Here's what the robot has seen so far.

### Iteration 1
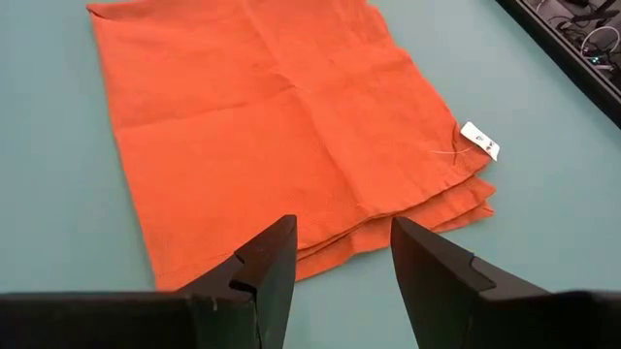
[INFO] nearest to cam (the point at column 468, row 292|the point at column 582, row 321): point at column 582, row 321
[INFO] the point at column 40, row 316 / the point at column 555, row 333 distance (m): 0.063
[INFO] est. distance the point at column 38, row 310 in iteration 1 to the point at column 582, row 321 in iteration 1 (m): 0.063

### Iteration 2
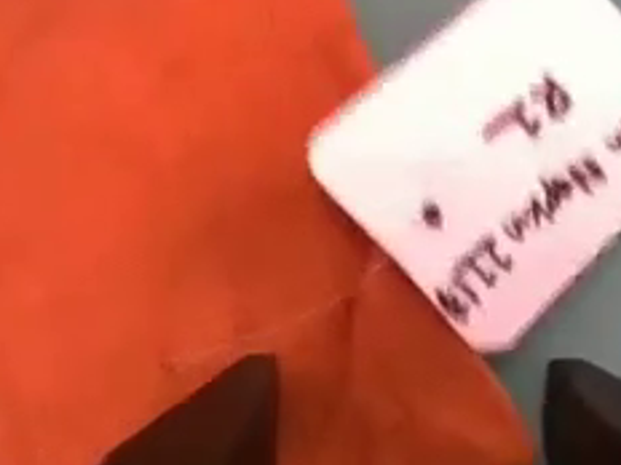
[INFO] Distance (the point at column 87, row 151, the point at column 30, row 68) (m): 0.016
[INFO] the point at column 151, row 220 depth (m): 0.116

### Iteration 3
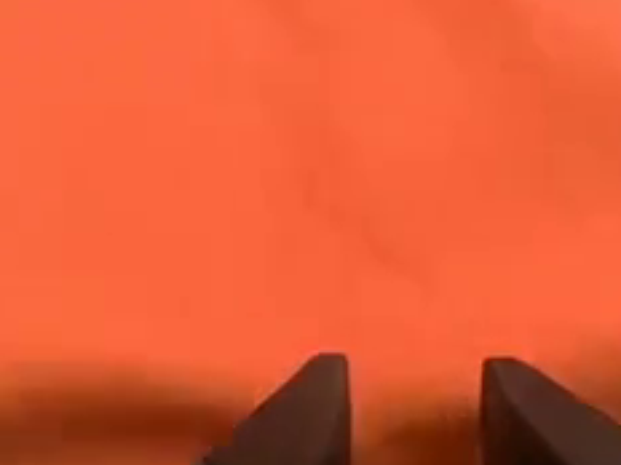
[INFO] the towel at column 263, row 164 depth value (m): 0.139
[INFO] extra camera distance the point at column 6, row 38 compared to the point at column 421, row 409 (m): 0.034
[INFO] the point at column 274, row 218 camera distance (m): 0.132
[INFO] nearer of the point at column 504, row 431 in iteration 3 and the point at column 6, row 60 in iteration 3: point at column 504, row 431 in iteration 3
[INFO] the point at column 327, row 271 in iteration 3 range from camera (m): 0.127
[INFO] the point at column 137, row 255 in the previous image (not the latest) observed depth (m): 0.115
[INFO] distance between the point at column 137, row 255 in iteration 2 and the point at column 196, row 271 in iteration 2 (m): 0.008
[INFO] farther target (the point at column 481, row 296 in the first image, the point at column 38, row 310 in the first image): point at column 481, row 296 in the first image
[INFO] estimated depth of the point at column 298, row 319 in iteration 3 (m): 0.121
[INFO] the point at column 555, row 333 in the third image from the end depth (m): 0.042
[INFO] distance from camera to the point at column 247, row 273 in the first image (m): 0.065
